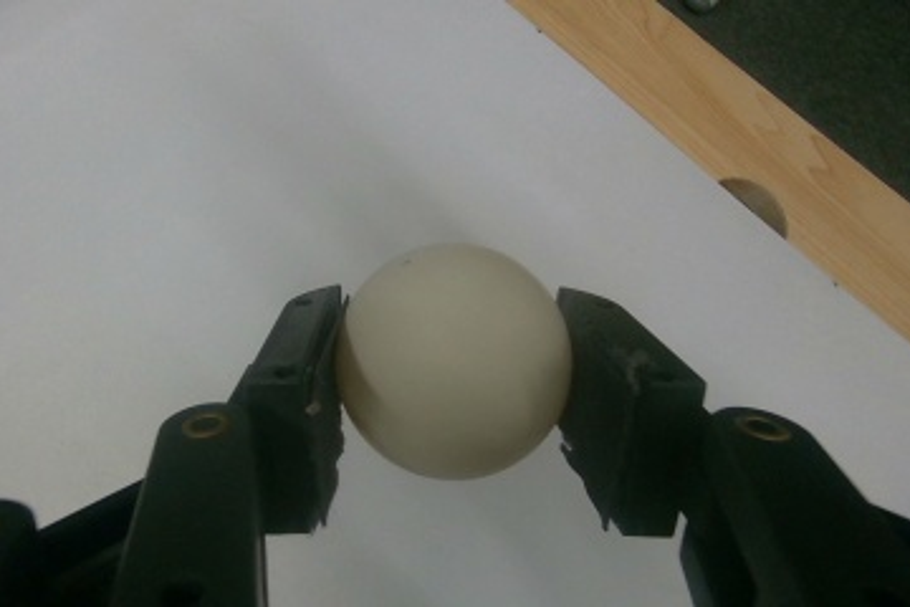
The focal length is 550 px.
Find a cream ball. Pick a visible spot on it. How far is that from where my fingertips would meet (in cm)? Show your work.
Where the fingertips would meet: pixel (437, 334), depth ≈ 11.2 cm
Cream ball: pixel (453, 362), depth ≈ 8.4 cm
Ahead = object depth - fingertip depth = 8.4 - 11.2 = -2.8 cm
Right of the fingertips ≈ 0.0 cm
Down from the fingertips ≈ 0.3 cm
Straight-line distance = sqrt(ahead^2 + right^2 + down^2) = sqrt((-2.8)^2 + 0.0^2 + 0.3^2) = 2.8 cm
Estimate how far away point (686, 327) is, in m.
0.26
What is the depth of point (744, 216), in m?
0.28
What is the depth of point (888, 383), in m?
0.27
